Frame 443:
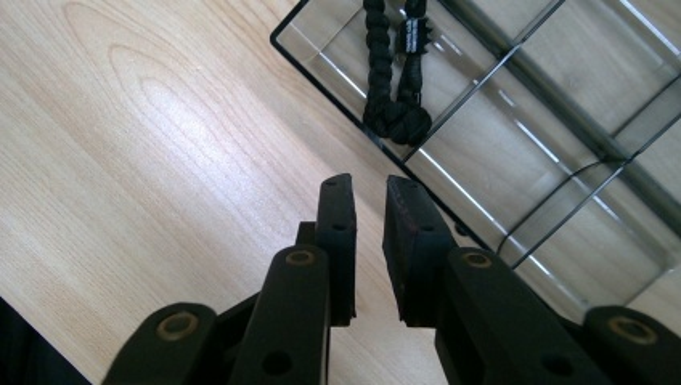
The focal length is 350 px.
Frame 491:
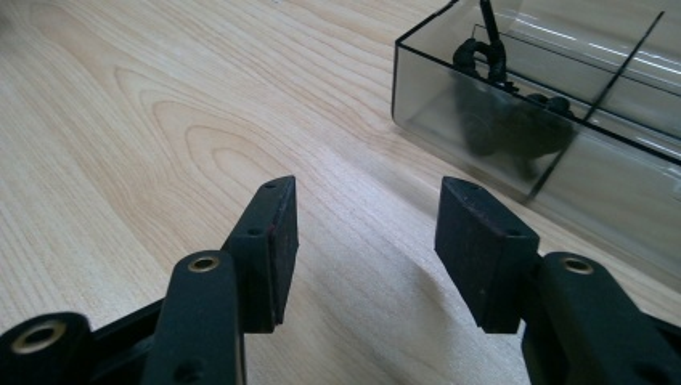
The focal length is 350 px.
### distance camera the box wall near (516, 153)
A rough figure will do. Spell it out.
One hundred seventeen millimetres

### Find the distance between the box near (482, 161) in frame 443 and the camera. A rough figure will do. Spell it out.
One hundred fifty-six millimetres

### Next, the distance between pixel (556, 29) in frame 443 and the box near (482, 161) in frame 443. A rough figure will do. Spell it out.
Sixty-three millimetres

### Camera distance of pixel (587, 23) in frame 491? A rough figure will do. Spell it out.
One hundred ninety-seven millimetres

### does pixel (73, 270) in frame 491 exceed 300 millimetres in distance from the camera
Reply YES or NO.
NO

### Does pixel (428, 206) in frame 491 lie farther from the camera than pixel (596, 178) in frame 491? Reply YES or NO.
YES

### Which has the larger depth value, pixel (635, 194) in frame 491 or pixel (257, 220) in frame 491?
Pixel (635, 194) in frame 491

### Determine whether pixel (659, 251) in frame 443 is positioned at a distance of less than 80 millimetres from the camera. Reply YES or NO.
NO

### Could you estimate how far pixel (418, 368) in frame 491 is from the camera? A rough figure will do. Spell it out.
One hundred millimetres

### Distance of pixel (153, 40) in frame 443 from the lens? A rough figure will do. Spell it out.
One hundred sixty-four millimetres

